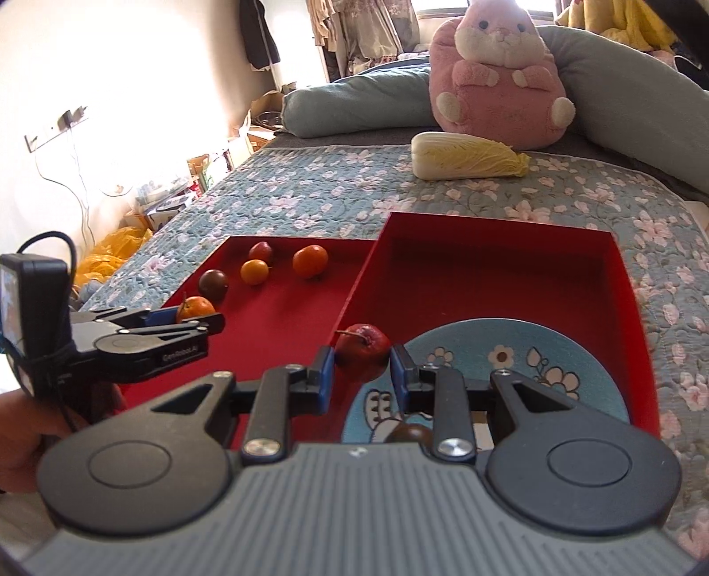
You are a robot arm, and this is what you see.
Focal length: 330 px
<question>Distance between the point at (346,170) and the point at (620,179) please
Options: 53.3 cm | 34.9 cm</question>
<answer>53.3 cm</answer>
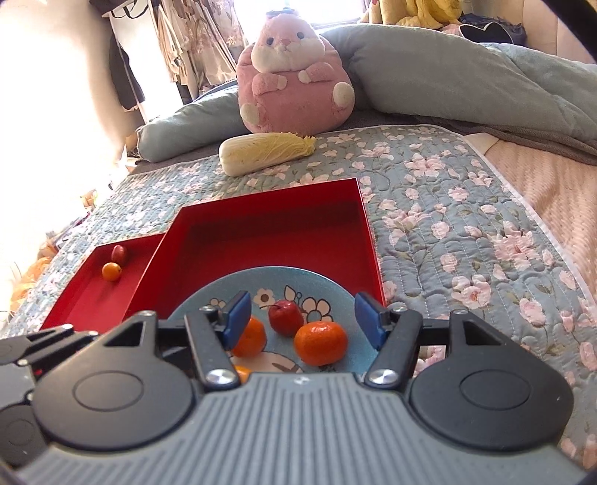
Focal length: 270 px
<question>Distance between the point at (246,180) and the point at (201,294) please
Options: 4.2 cm | 16.3 cm | 32.0 cm | 8.3 cm</question>
<answer>32.0 cm</answer>
